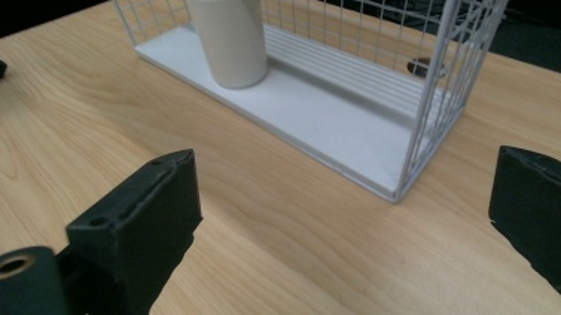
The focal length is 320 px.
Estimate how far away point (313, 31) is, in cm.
47.4
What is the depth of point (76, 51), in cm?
44.9
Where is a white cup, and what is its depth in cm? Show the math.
Pixel: (219, 24)
Edge pixels: (200, 36), (261, 21)
Span in the image = √((261 - 200)² + (36 - 21)²) = 63 px
Real span ≈ 6.0 cm
Distance from the camera = focal length · real span / span in the image = 320 · 6.0 / 63 = 30.5 cm
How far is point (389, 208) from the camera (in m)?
0.267
